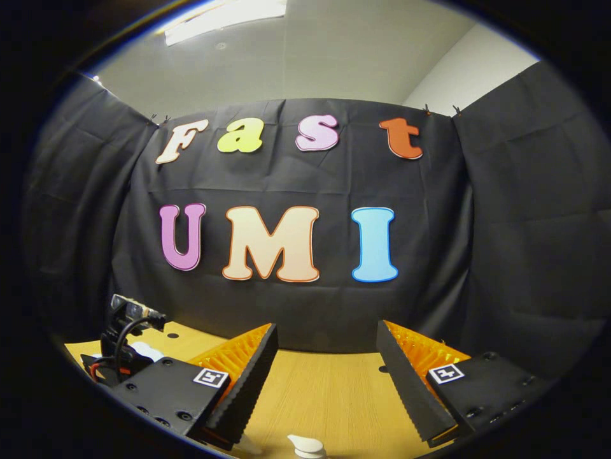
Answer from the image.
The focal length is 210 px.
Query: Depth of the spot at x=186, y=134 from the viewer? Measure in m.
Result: I'd say 0.904 m.
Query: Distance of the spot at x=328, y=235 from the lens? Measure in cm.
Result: About 75.4 cm from the camera.
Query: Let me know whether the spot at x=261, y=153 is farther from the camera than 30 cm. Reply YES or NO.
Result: YES
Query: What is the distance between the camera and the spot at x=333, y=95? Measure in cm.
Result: I'd say 202.5 cm.
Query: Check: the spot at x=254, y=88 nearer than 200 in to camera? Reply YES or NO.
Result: YES
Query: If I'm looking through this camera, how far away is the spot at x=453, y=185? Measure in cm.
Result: It's 73.4 cm away.
